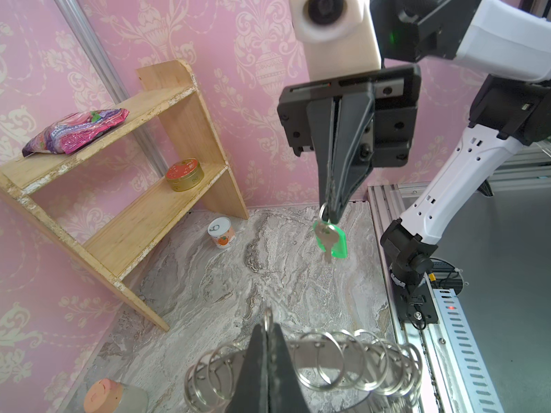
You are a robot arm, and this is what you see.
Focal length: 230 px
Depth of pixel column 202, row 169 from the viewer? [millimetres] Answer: Somewhere near 688 millimetres.
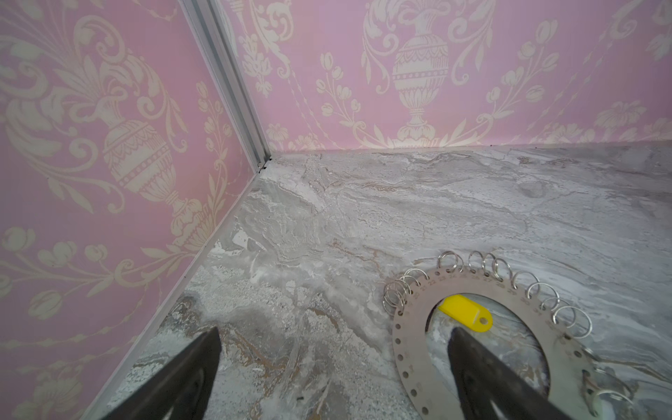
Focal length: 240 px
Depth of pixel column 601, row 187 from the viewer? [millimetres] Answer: Somewhere near 288 millimetres.
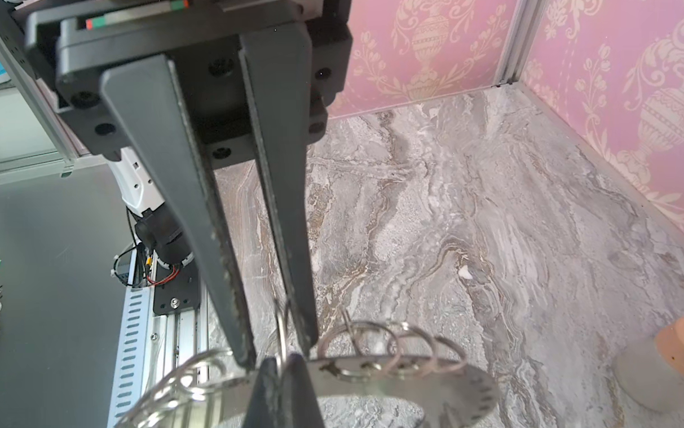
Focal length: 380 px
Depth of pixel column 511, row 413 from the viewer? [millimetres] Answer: Somewhere near 518 millimetres.
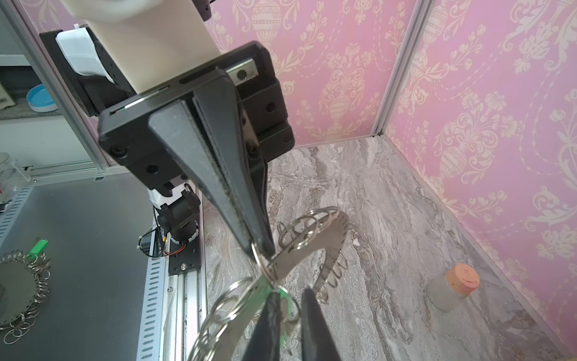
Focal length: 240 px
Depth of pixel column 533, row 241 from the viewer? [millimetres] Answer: Somewhere near 557 millimetres.
